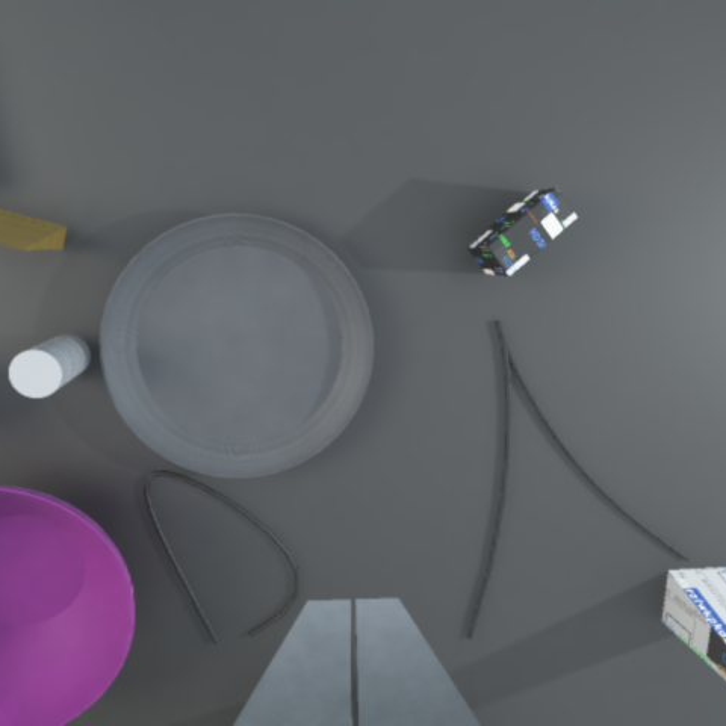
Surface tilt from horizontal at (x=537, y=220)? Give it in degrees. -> Roughly 0 degrees.
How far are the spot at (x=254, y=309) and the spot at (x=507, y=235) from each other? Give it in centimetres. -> Roughly 18 centimeters.
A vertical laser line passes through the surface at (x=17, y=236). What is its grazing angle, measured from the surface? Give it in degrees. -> Roughly 11 degrees.
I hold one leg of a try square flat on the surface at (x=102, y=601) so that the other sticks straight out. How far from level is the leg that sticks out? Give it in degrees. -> Roughly 43 degrees.
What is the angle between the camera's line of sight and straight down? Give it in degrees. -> Roughly 14 degrees.
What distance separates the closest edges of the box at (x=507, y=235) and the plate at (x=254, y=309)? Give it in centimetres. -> Roughly 9 centimeters.
